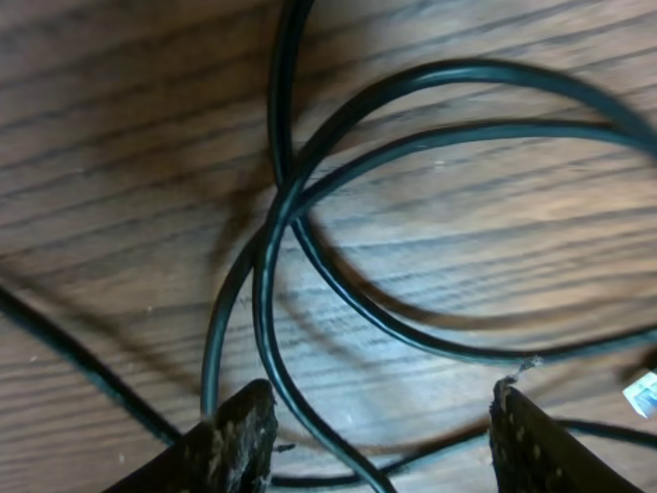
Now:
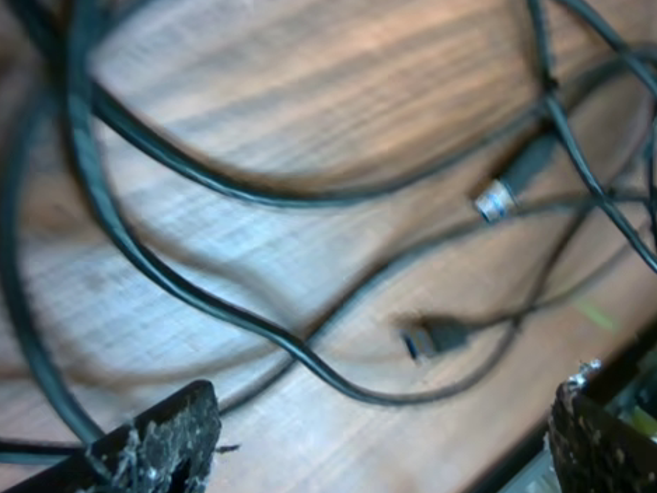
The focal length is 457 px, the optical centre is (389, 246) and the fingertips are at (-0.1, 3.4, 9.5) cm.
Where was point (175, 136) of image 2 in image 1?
[347, 258]
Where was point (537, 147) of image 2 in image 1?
out of view
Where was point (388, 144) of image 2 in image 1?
[542, 305]
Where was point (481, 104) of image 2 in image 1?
[650, 288]
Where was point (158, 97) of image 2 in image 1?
[356, 225]
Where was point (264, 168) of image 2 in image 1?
[414, 299]
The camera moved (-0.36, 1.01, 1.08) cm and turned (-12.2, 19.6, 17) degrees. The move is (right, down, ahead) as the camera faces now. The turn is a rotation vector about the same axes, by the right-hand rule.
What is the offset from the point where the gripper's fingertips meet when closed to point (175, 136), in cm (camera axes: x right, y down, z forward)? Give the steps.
In image 1: (347, 258)
Lens distortion: small
With the camera's turn undone = (347, 258) rotated by (12.2, -19.6, -17) degrees = (168, 195)
Parallax in y = 195 − 136 = 59 px
Pixels from centre = 195 − 246 = -51 px
Depth = (focal length × move down − pixels from centre × move ahead) ÷ parallax = (457 × 1.01 − (-51) × 1.08) ÷ 59 = (461.57 − (-55.08)) ÷ 59 = 516.65 ÷ 59 = 8.8 cm
Right of the camera = (x − centre x) × depth ÷ focal length = (175 − 389) × 8.8 ÷ 457 = -4.1 cm
Down from the camera = (y − centre y) × depth ÷ focal length = (136 − 246) × 8.8 ÷ 457 = -2.1 cm
From the fingertips = (right, down, depth) − fingertips = (-4.1, -2.1, 8.8) − (-0.1, 3.4, 9.5) = (-4.0, -5.5, -0.7) cm
Between the fingers? no
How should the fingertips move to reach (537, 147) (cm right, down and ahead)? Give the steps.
In image 1: out of view, so can't triangulate
Depth by eye ≈ 16.5 cm
Right of the camera = (x − centre x) × depth ÷ focal length = (537 − 389) × 16.5 ÷ 457 = 5.3 cm
Down from the camera = (y − centre y) × depth ÷ focal length = (147 − 246) × 16.5 ÷ 457 = -3.6 cm
From the fingertips = (right, down, depth) − fingertips = (5.3, -3.6, 16.5) − (-0.1, 3.4, 9.5) = (5.4, -7.0, 7.0) cm
Between the fingers? no
